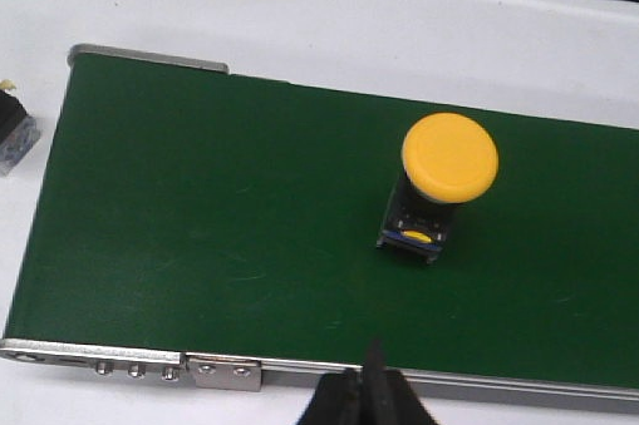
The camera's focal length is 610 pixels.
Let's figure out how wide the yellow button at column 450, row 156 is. My estimate is 1.5 in.
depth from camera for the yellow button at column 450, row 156 The camera is 9.7 in from the yellow button at column 450, row 156.
